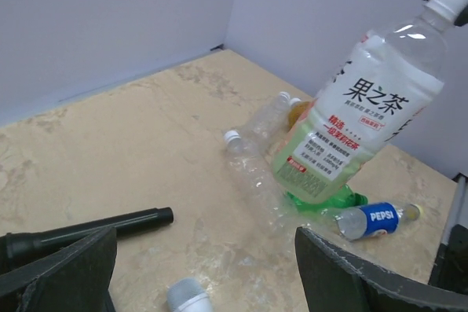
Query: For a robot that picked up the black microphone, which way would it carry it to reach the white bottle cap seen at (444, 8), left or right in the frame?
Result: right
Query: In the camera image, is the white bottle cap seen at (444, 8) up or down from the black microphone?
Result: up
